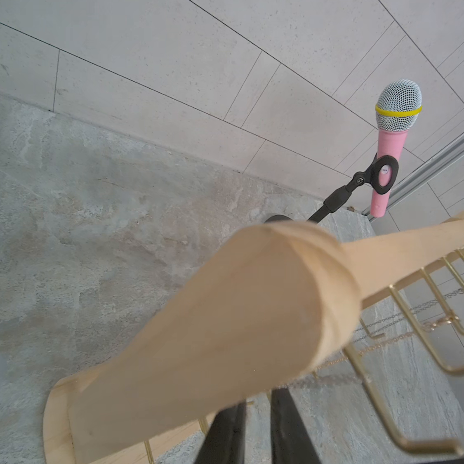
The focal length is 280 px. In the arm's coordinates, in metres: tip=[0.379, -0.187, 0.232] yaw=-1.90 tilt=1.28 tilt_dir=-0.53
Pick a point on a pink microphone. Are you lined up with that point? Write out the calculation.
Pink microphone: pixel (398, 106)
Where the gripper would land if lowered straight down: (112, 459)
Error right in the picture ≈ 0.154 m
Error up in the picture ≈ 0.291 m
Picture right, in the arm's axes = (cos(yaw), sin(yaw)) = (cos(-1.90), sin(-1.90)) = (-0.323, -0.946)
Picture up, in the arm's axes = (-sin(yaw), cos(yaw)) = (0.946, -0.323)
Move = error right × picture right + error up × picture up = 0.154 × (-0.323, -0.946) + 0.291 × (0.946, -0.323) = (0.226, -0.240) m
Goal = tip + move = (0.379, -0.187) + (0.226, -0.240) = (0.605, -0.427) m
Length of the move = √(0.226² + (-0.240)²) = 0.330 m
Lined up (within 0.02 m)? 0.330 ≥ 0.02, so no
